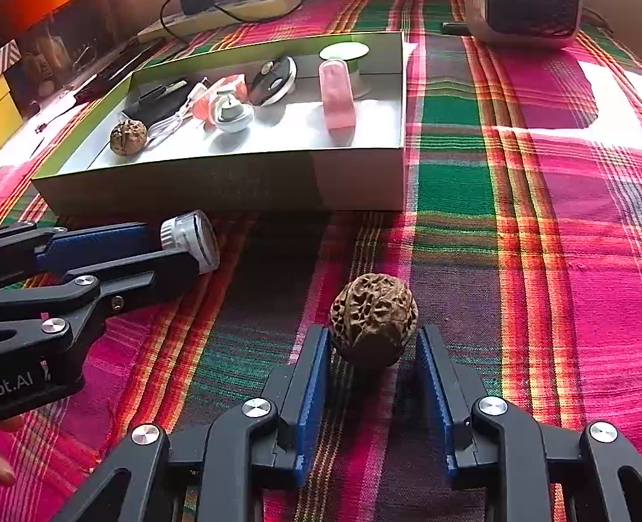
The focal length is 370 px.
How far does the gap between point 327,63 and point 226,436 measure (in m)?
0.212

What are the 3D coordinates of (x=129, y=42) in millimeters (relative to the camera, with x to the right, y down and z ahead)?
(-351, -370, 506)

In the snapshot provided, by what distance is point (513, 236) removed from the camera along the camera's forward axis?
148 mm

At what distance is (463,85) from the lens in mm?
233

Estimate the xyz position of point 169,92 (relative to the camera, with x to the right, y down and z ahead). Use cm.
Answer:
(-12.6, -13.2, 25.9)

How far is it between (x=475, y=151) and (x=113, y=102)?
0.287 m

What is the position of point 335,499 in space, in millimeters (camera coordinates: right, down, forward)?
(2, 76, 100)

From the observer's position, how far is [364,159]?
14.6cm

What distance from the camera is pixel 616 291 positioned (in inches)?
4.73

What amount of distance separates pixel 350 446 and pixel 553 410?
7.0cm

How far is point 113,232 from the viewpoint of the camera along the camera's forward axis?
0.494 feet

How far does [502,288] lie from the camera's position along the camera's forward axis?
134 mm

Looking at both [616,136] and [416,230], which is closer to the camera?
[416,230]

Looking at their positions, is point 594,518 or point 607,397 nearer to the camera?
point 594,518

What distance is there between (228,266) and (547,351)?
0.453 feet

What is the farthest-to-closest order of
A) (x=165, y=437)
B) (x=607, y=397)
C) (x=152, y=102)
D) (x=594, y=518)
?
(x=152, y=102) → (x=607, y=397) → (x=165, y=437) → (x=594, y=518)

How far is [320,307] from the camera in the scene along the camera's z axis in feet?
0.477

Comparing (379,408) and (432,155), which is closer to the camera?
(379,408)

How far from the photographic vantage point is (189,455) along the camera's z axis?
0.234ft

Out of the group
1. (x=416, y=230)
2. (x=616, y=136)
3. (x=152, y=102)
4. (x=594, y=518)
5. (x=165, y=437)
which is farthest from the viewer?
(x=152, y=102)

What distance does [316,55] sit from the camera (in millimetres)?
243

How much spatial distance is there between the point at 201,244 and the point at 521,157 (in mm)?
169
